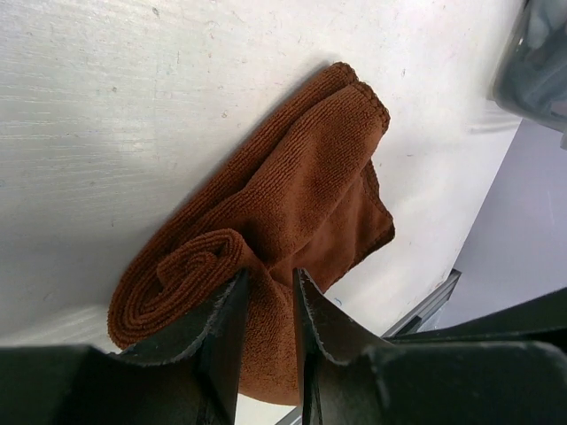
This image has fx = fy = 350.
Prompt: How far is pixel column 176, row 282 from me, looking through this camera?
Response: 13.5 centimeters

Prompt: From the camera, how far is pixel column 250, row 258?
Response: 14.2 centimeters

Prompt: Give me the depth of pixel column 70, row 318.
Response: 13.0 centimeters

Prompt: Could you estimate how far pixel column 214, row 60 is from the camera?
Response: 12.8 centimeters

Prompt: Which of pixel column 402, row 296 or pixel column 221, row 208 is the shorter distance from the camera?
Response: pixel column 221, row 208

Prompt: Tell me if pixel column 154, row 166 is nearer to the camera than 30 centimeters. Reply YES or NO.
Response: YES

